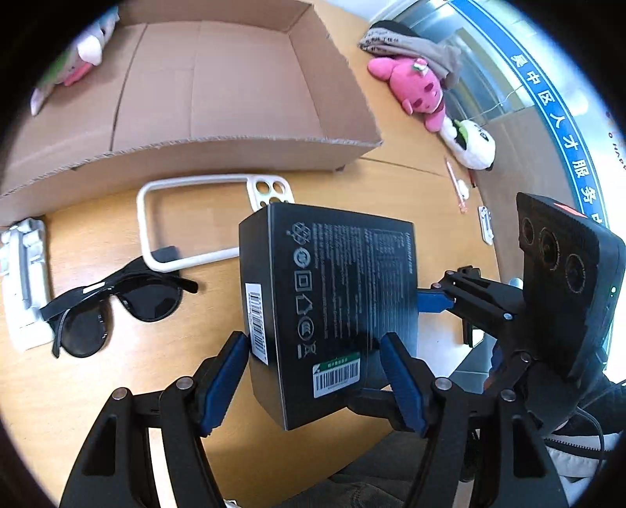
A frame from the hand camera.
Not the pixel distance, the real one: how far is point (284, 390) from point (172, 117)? Approximately 10 inches
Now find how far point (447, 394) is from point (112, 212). Approximately 10 inches
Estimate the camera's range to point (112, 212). Approximately 6 inches
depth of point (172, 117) Approximately 7 inches
